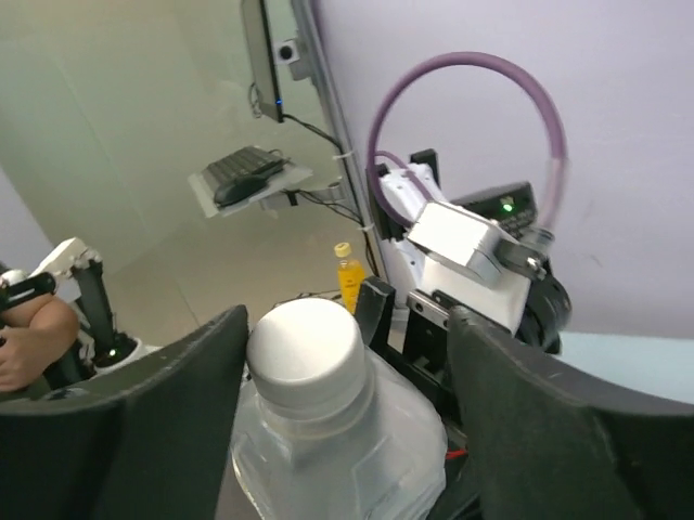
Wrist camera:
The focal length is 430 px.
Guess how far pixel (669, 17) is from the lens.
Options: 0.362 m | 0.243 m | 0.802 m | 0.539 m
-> 0.539 m
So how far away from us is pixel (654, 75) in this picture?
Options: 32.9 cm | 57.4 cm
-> 57.4 cm
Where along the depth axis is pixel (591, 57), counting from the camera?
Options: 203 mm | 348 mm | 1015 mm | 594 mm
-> 594 mm
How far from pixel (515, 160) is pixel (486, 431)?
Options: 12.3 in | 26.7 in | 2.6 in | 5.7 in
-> 26.7 in
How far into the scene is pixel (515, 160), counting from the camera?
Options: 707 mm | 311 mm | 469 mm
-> 707 mm
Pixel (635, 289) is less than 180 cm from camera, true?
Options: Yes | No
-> Yes
